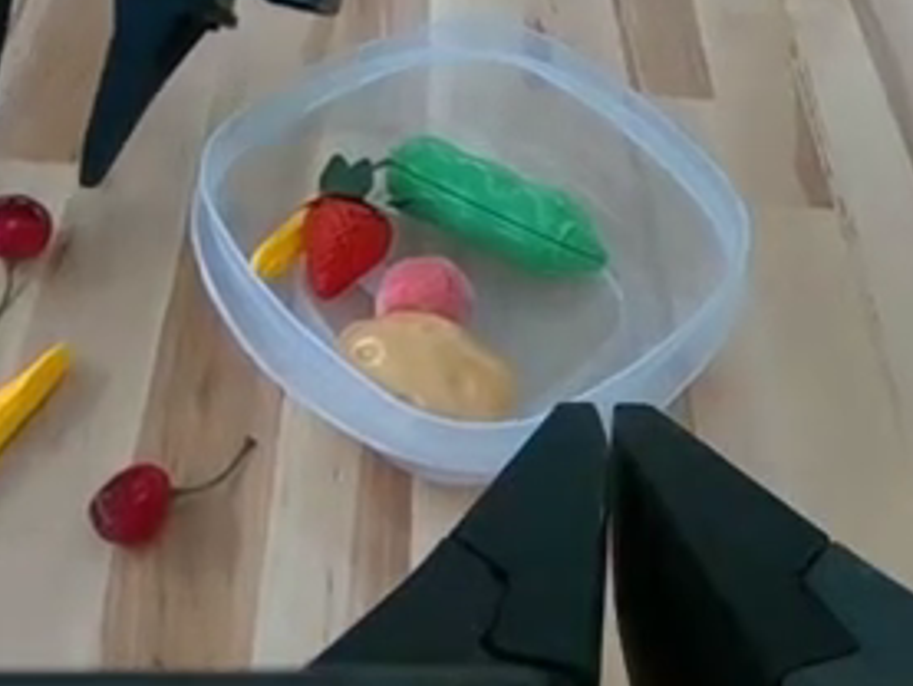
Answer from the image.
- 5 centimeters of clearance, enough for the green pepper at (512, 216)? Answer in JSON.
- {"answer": true}
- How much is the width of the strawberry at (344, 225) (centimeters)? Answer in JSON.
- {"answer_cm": 3.1}
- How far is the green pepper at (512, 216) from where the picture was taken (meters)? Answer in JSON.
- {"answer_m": 0.394}
